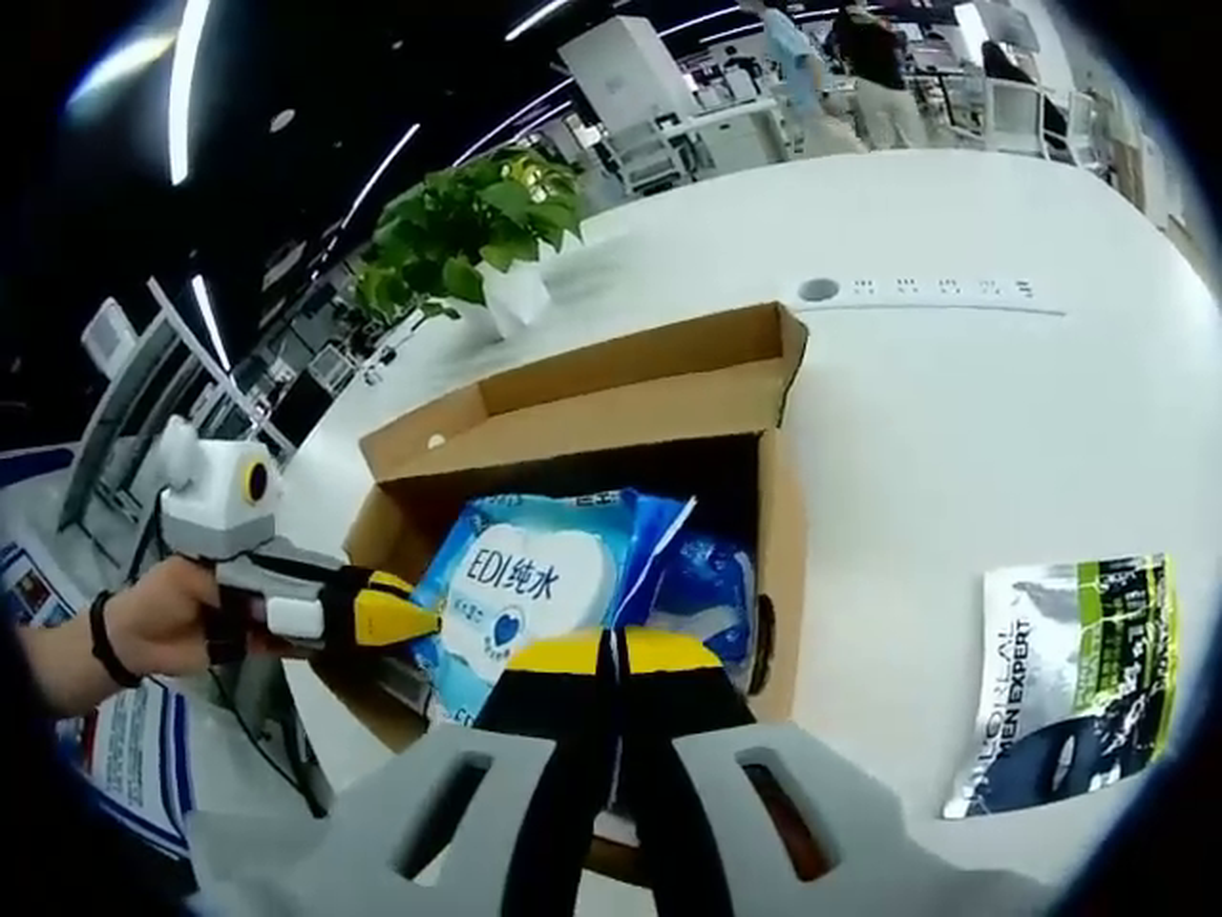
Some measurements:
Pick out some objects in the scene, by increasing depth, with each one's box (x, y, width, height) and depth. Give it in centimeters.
blue plastic package: [643, 531, 113, 159], 14.4 cm
blue plastic package: [409, 489, 286, 235], 16.3 cm
cardboard box: [319, 304, 489, 447], 19.3 cm
green potted plant: [357, 147, 223, 189], 45.6 cm
white office chair: [607, 122, 84, 75], 251.6 cm

